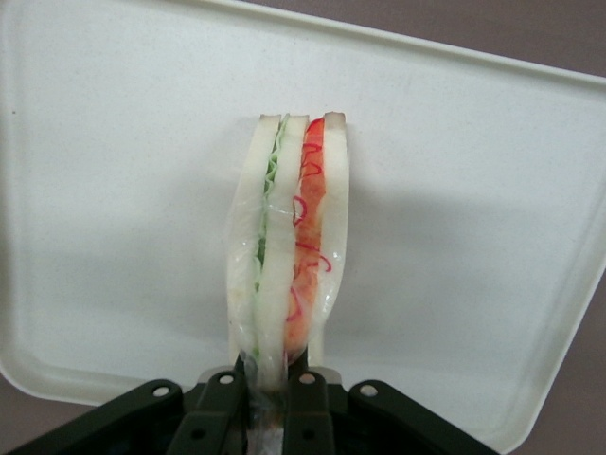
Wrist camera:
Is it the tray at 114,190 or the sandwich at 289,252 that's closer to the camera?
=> the sandwich
